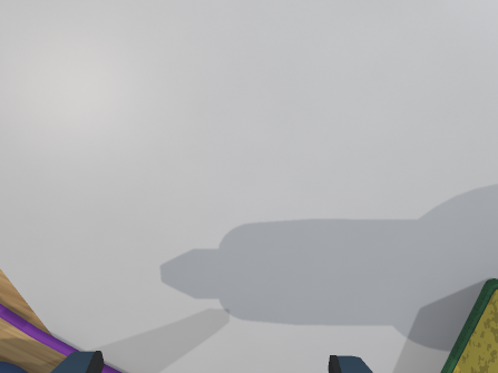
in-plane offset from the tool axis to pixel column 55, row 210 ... 7.3 centimeters left; 3.3 centimeters up
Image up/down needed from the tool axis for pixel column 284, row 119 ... up
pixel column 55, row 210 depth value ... 16.9 centimeters
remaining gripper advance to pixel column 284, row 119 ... 5.1 centimeters
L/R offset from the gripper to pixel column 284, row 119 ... 2.5 centimeters right
